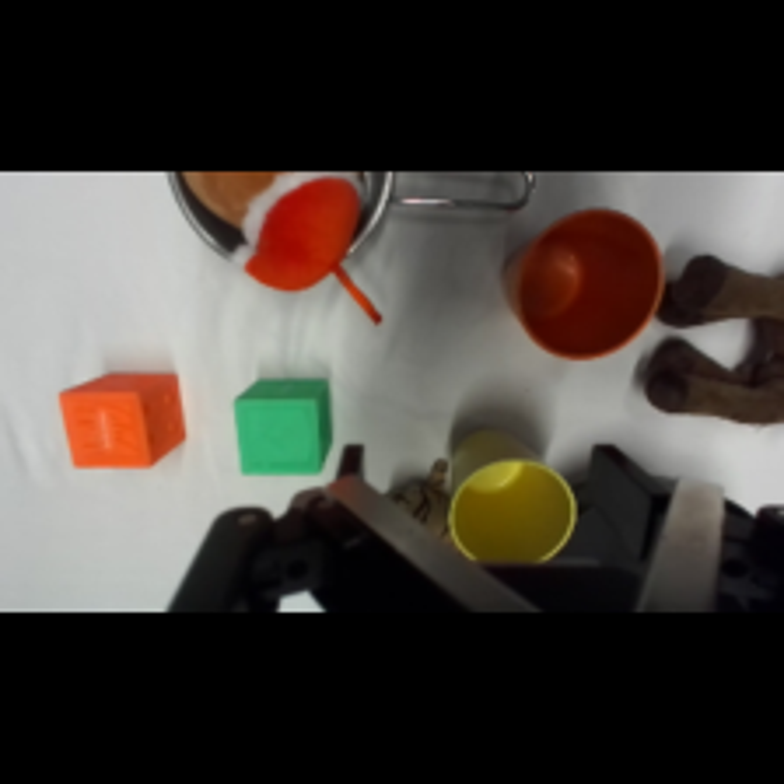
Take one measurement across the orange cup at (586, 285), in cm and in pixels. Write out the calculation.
Physical size ≈ 9.7 cm
Edge pixels: (526, 331), (650, 238)
Size in pixels = √((650 − 526)² + (331 − 238)²) = 155 px
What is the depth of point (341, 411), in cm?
34.1
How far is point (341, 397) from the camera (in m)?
0.338
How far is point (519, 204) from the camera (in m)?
0.264
